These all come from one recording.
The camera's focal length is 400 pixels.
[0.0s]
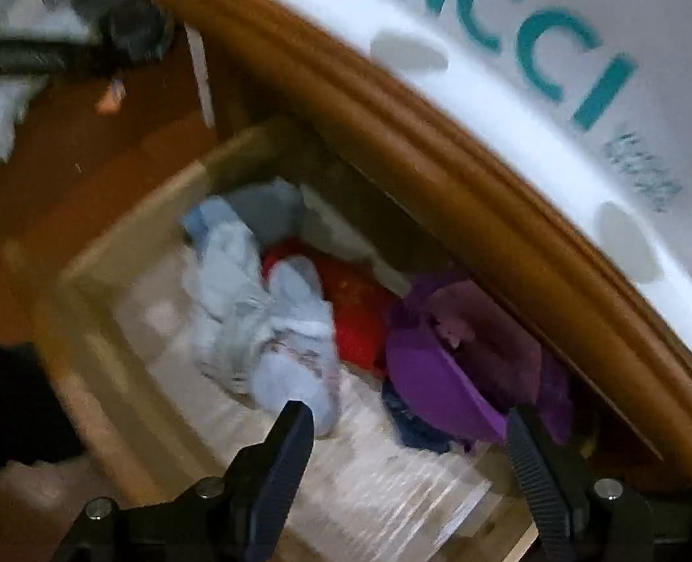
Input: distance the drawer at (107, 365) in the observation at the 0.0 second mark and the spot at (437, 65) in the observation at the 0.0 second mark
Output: 25.3 cm
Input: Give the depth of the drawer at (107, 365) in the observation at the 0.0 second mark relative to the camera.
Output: 22.9 cm
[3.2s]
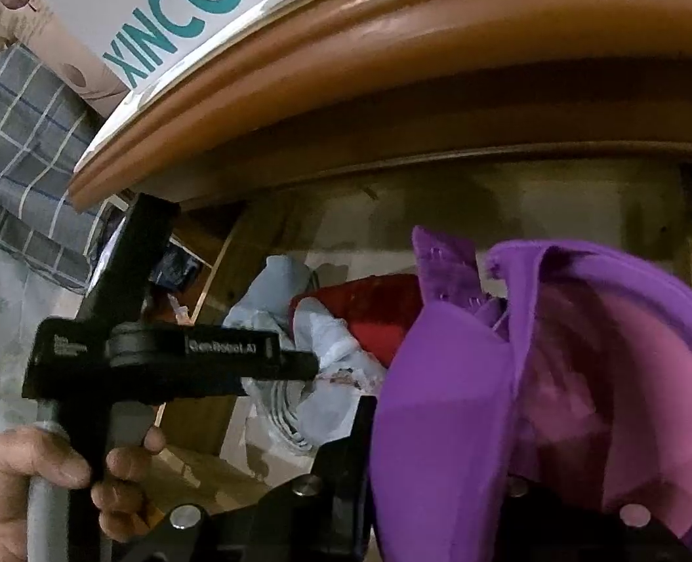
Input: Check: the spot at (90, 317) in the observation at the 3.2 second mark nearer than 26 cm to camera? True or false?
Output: true
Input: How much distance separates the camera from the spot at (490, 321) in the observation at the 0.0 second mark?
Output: 22.9 cm
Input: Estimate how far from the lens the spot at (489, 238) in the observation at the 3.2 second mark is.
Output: 27.9 cm
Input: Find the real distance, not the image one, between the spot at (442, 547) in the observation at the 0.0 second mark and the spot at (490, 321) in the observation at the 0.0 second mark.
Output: 18.4 cm
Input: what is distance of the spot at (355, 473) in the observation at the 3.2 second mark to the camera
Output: 8.2 cm
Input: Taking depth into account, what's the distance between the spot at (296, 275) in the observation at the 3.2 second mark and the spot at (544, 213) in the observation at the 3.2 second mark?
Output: 19.7 cm
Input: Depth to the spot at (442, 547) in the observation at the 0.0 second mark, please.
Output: 25.4 cm
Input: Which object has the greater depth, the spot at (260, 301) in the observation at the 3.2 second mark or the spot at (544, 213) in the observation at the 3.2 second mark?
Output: the spot at (260, 301) in the observation at the 3.2 second mark
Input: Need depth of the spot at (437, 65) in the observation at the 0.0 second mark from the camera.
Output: 13.8 cm
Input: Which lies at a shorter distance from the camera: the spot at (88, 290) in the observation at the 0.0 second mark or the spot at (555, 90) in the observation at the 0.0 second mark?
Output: the spot at (555, 90) in the observation at the 0.0 second mark
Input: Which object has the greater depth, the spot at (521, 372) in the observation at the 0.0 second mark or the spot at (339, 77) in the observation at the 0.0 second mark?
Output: the spot at (521, 372) in the observation at the 0.0 second mark
